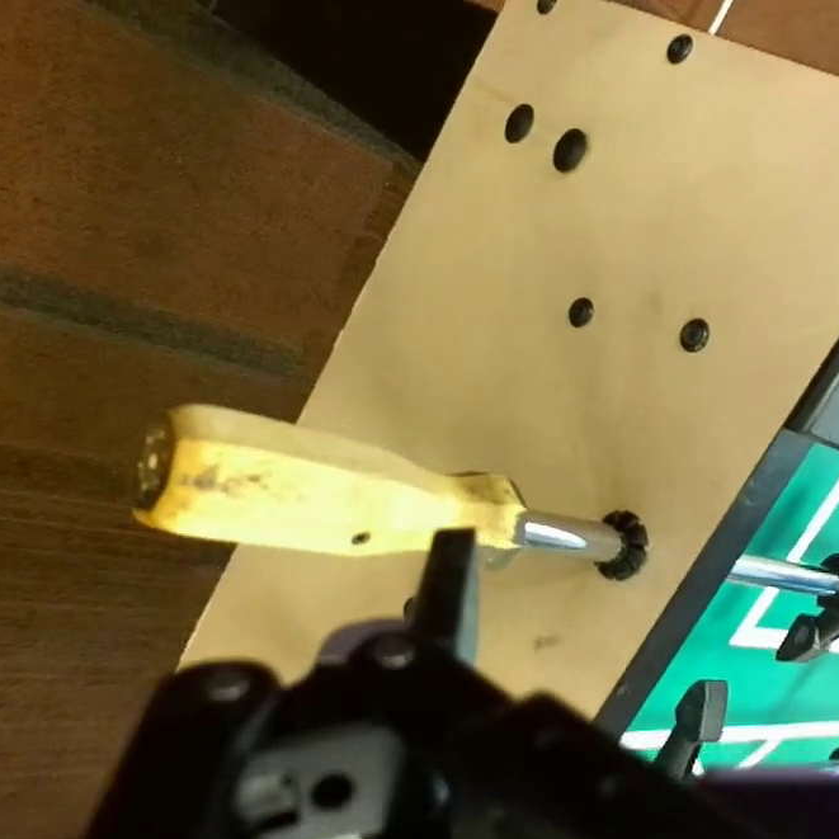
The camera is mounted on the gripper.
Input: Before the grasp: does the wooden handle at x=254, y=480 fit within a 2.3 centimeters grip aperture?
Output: no
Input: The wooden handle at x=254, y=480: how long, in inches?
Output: Approximately 4.9 inches.
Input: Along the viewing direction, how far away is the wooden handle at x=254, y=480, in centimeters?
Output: The wooden handle at x=254, y=480 sits about 25.5 centimeters away.
